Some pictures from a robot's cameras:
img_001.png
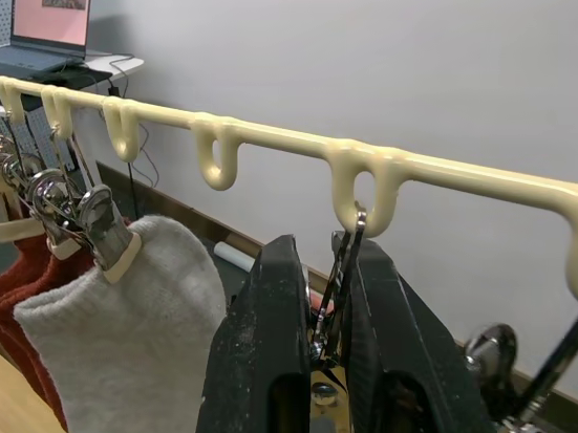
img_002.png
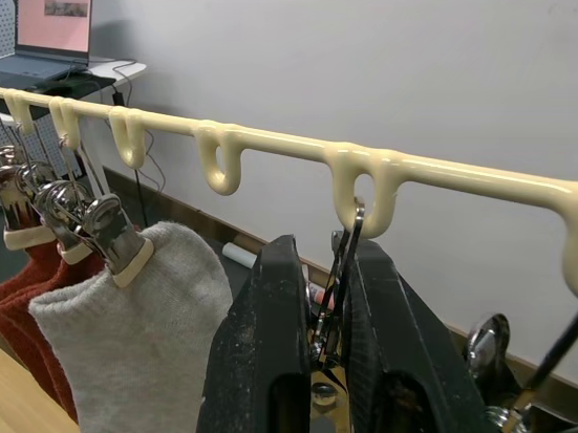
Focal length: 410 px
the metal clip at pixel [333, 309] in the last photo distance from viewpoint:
8.1 cm.
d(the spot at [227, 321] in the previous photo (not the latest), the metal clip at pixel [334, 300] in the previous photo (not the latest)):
2.3 cm.
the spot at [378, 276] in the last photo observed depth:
7.8 cm.
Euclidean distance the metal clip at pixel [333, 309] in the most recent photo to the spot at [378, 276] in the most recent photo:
1.1 cm.
